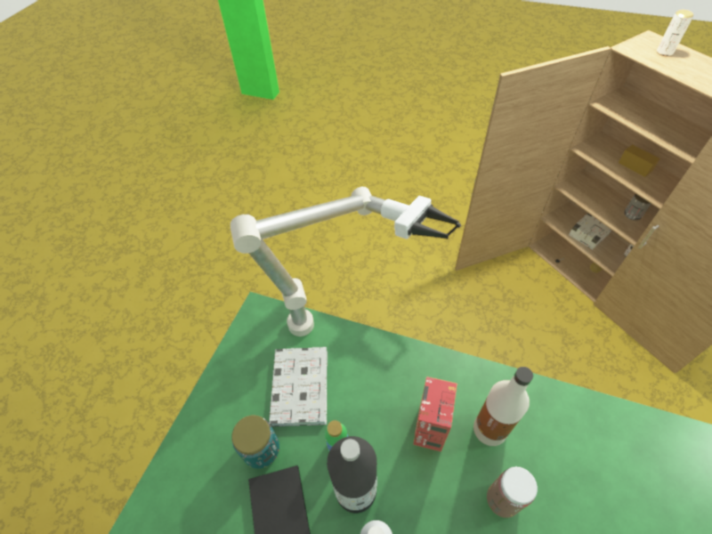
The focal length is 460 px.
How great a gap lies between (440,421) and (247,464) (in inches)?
16.98

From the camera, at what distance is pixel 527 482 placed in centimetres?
85.2

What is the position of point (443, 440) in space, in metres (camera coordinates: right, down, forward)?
(0.185, 0.367, 0.964)

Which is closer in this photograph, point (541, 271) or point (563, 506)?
point (563, 506)

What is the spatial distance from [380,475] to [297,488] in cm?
18.0

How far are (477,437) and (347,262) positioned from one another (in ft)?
4.986

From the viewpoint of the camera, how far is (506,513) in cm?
90.2

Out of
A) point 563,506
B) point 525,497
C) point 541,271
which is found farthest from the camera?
point 541,271

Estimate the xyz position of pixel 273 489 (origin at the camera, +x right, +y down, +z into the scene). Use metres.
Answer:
(-0.175, 0.473, 0.967)

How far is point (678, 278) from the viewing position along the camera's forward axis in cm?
179.6

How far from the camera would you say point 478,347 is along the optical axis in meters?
2.139

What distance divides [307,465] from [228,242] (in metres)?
1.780

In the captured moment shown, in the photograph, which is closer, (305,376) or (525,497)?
(525,497)

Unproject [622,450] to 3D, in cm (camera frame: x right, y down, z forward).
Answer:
(59.2, 40.8, 101.3)

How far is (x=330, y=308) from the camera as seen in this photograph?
229.5 cm

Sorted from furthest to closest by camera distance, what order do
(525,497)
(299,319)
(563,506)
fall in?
(299,319) → (563,506) → (525,497)

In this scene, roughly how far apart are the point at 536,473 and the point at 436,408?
29.2cm

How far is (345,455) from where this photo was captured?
2.389 feet

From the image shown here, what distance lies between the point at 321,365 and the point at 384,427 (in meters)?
0.212

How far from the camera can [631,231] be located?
1.960 metres

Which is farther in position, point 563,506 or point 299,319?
point 299,319

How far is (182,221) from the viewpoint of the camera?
269.4cm

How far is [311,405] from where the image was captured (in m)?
1.075
